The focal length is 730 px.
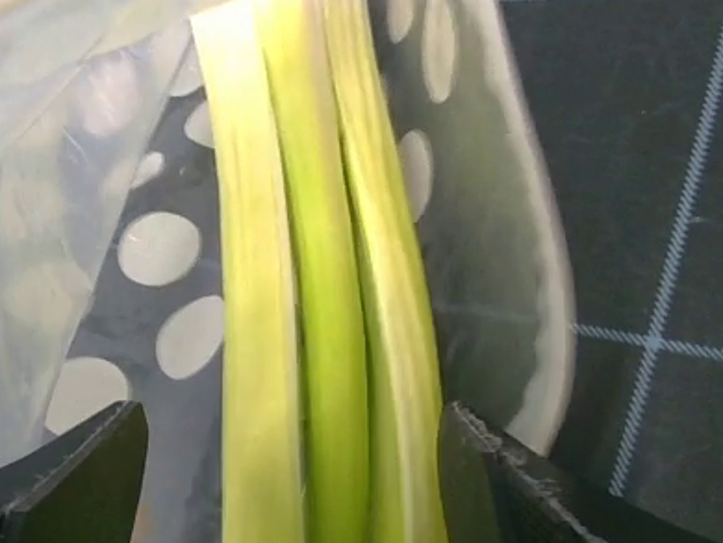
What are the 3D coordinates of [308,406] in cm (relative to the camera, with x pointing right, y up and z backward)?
(-1.2, -3.0, -16.1)

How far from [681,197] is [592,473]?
0.079 metres

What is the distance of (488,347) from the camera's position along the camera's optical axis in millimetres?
209

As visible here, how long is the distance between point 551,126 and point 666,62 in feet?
0.117

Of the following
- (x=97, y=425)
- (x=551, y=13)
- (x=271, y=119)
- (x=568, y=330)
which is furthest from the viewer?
(x=551, y=13)

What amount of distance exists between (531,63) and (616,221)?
61 mm

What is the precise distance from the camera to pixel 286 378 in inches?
6.27

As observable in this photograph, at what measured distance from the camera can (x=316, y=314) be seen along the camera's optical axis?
6.57 inches

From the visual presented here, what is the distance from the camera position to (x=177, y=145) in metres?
0.281

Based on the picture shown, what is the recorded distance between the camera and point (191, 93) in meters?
0.284

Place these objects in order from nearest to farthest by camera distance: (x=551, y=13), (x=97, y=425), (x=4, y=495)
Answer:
(x=4, y=495)
(x=97, y=425)
(x=551, y=13)

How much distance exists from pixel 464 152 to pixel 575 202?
36mm

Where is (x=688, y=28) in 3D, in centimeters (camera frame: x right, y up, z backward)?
(9.4, 6.9, -22.4)

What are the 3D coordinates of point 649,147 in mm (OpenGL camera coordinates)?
(81, 34, -215)

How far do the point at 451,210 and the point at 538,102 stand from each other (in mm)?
48

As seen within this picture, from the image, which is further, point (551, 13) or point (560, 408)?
point (551, 13)

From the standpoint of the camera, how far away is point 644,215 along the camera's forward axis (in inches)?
8.23

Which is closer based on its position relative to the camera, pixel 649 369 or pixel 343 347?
pixel 343 347

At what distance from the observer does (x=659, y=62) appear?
0.224m

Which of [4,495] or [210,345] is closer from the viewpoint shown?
[4,495]

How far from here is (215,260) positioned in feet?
0.846

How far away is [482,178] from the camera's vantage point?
0.212 meters

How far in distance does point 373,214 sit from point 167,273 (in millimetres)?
113
